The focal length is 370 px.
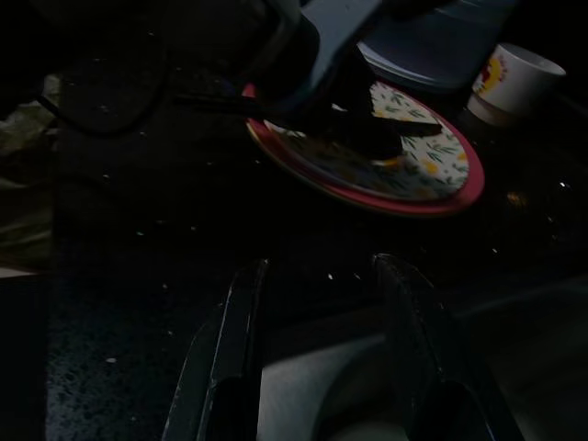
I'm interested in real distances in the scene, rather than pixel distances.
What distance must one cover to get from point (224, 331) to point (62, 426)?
4.45 inches

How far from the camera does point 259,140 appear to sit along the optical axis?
26.3cm

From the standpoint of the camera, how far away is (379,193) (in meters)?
0.257

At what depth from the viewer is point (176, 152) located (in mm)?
269

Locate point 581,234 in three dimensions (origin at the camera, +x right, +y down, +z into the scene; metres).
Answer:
(0.270, 0.022, 0.345)

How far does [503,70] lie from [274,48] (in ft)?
1.228

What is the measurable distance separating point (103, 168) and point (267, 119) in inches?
4.52

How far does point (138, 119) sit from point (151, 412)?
8.30 inches

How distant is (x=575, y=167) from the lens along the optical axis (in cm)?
44.8

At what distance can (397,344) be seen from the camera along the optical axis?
0.085m

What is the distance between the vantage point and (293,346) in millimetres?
203

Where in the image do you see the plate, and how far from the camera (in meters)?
(419, 180), 0.293 meters

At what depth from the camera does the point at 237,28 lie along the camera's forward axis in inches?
7.10

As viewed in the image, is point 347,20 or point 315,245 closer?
point 347,20

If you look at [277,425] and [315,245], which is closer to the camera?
[277,425]

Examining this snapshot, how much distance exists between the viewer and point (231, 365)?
68mm

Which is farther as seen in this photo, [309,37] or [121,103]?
[121,103]

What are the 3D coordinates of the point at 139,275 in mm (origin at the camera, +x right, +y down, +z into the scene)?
(-81, 33, 192)
